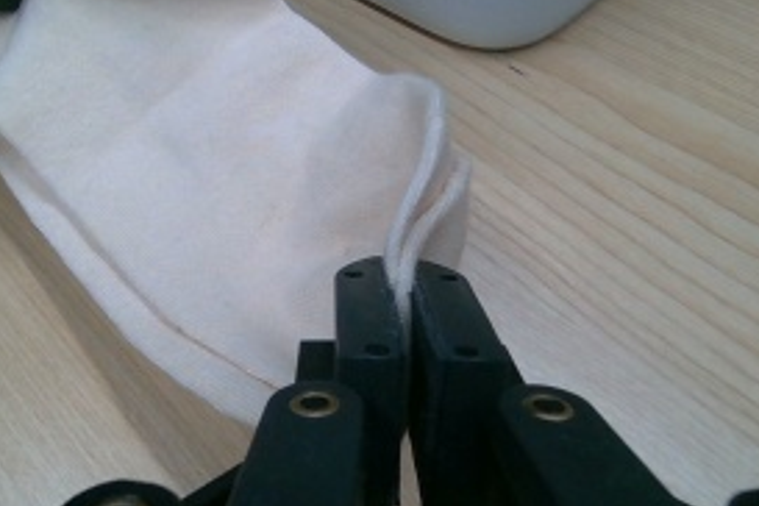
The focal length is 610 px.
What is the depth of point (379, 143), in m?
0.13
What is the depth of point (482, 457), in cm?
7.6
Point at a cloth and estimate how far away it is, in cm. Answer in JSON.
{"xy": [218, 162], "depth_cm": 14.5}
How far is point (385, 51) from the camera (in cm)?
19.9
